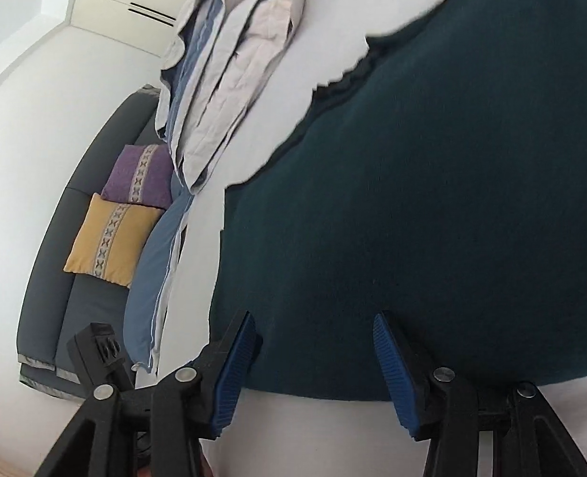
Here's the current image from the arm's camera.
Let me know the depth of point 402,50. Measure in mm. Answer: Roughly 200 millimeters.
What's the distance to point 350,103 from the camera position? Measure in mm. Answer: Roughly 236 millimeters.
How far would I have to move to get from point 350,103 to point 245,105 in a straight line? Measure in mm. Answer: Roughly 595 millimeters.
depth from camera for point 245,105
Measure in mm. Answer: Roughly 746 millimeters.
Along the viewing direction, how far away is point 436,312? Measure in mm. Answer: Roughly 101 millimeters.
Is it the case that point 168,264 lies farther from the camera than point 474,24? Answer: Yes.
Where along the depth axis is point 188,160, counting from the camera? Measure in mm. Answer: Roughly 934 millimeters.
